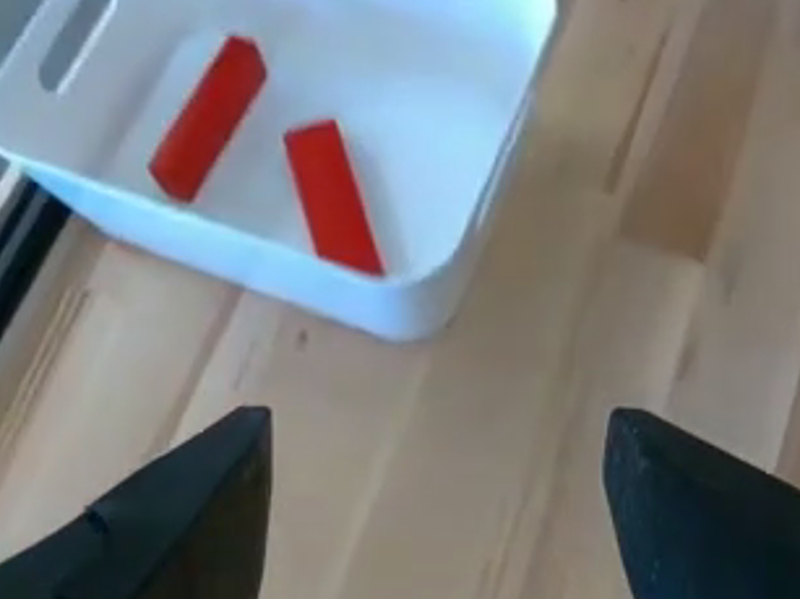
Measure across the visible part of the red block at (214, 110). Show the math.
True span: about 7.8 cm
Endpoints: (165, 190), (254, 46)
Apparent span = sqrt((254 - 165)^2 + (190 - 46)^2) = 169 px
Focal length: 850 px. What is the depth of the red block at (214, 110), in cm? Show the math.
Distance = focal length * true span / apparent span = 850 * 7.8 / 169 = 39.2 cm
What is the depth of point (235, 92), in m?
0.383
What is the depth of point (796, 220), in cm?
34.1
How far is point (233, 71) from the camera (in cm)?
38.0
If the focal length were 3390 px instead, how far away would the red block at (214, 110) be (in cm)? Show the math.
Distance = focal length * true span / apparent span = 3390 * 7.8 / 169 = 156.5 cm
